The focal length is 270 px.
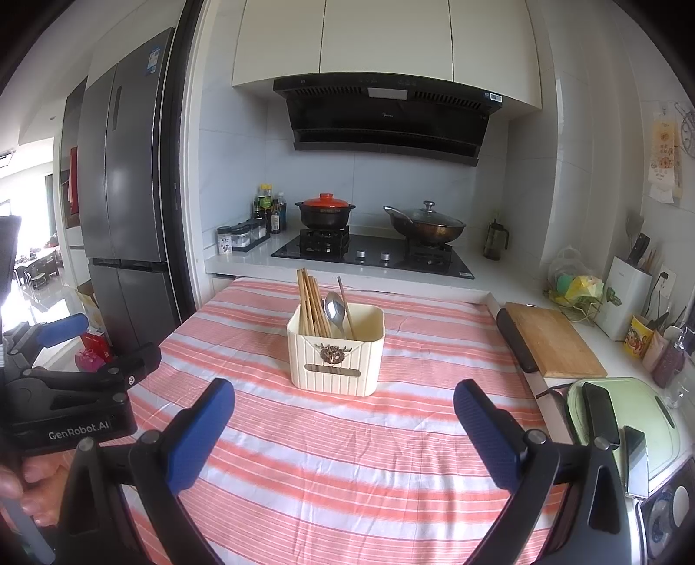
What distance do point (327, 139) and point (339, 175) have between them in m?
0.206

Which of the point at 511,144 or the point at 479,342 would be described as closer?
the point at 479,342

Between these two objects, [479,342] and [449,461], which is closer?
[449,461]

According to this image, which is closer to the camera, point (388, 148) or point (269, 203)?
point (388, 148)

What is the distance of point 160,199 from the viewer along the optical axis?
0.768 metres

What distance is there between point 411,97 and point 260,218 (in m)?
0.899

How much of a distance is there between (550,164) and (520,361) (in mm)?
747

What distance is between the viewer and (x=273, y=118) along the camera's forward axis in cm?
115.7

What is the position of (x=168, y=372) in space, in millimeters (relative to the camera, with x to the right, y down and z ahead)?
(-373, 154, 467)

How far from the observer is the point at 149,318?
41.65 inches

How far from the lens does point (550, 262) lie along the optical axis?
2.535ft

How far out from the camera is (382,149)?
3.574 feet

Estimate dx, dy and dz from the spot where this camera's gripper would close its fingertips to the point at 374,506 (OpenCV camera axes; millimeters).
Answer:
(41, 241, 149)

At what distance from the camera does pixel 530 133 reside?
2.483ft

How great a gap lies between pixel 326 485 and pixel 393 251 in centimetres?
95.2

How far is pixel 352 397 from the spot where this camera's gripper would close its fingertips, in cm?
36.5

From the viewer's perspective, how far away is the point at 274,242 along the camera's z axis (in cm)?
116.4

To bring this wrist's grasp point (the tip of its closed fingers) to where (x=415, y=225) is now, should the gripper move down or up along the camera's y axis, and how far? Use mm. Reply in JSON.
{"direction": "up", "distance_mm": 308}

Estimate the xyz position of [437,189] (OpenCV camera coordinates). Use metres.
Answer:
(0.472, -0.557, 1.199)

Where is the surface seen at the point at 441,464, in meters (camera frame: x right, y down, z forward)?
(0.152, 0.252, 0.334)

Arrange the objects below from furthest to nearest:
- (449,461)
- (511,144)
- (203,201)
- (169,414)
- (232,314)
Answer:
(511,144), (203,201), (232,314), (169,414), (449,461)

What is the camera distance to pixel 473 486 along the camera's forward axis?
289 mm

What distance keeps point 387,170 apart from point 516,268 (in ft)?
2.537

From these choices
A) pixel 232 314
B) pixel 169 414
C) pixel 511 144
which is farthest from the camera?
pixel 511 144

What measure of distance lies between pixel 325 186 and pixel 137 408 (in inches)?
49.63

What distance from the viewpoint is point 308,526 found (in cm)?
24.7

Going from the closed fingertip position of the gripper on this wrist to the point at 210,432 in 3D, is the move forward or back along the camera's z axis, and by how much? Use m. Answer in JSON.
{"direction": "back", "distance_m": 0.040}
